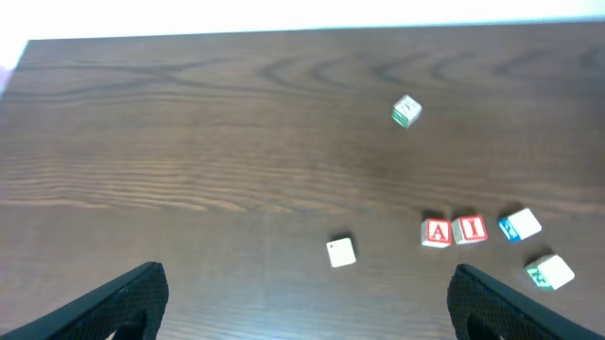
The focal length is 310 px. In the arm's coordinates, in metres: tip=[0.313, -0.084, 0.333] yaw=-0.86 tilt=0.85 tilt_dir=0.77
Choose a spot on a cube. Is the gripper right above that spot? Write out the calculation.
Cube: at (549, 270)
Going straight down, the gripper lands at: (320, 291)
Error right in the picture: about 0.277 m
Error up in the picture: about 0.024 m
Picture right, in the arm's axes = (cos(yaw), sin(yaw)) = (cos(-0.86), sin(-0.86)) = (0.652, -0.758)
Picture up, in the arm's axes = (-sin(yaw), cos(yaw)) = (0.758, 0.652)
Move = error right * picture right + error up * picture up = 0.277 * (0.652, -0.758) + 0.024 * (0.758, 0.652) = (0.199, -0.194) m
New position = tip + move = (0.313, -0.084) + (0.199, -0.194) = (0.512, -0.278) m
Distance to move = sqrt(0.199^2 + (-0.194)^2) = 0.278 m
Lined up (within 0.02 m)? 0.278 >= 0.02, so no
